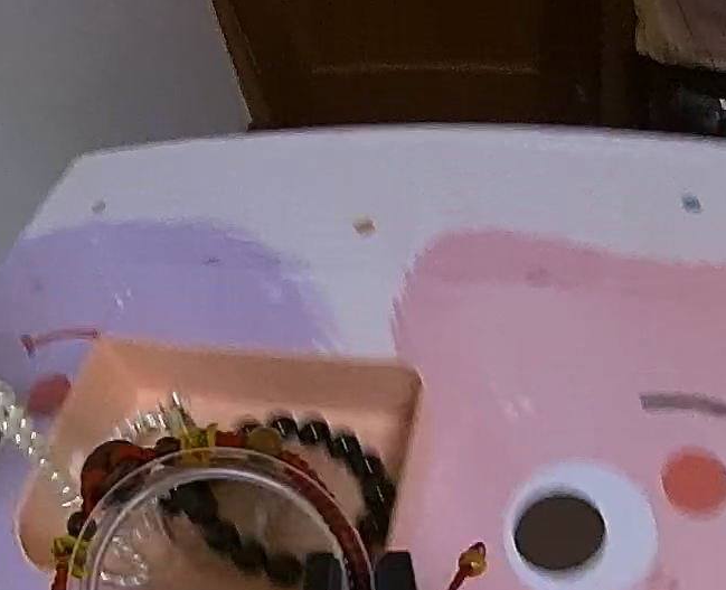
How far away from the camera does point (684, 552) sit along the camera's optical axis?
26.0 cm

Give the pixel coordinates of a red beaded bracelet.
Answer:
[107, 461]

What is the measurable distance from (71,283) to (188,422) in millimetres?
194

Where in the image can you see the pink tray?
[239,365]

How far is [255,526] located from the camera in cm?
27.9

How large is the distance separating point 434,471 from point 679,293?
17.6 cm

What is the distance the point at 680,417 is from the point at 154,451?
0.271 meters

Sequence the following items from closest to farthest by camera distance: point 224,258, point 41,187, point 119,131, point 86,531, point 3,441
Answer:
point 86,531, point 3,441, point 224,258, point 41,187, point 119,131

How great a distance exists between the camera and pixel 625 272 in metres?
0.378

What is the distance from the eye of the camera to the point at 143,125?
1.318 meters

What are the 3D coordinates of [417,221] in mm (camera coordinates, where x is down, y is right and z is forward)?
(-48, 35, 438)

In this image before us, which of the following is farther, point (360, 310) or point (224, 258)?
point (224, 258)

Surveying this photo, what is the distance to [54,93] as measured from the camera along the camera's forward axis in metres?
1.060

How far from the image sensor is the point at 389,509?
0.289 m

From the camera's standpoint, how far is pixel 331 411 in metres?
0.341

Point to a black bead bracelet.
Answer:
(361,464)

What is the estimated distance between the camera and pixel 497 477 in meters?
0.304

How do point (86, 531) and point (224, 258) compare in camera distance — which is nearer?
point (86, 531)

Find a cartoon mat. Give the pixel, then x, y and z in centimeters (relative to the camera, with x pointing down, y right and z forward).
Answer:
(688,348), at (2.4, 17.2, 33.3)

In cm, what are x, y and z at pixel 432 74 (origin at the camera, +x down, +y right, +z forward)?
(-51.1, 15.8, 151.9)

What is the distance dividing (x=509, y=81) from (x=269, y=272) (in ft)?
3.976
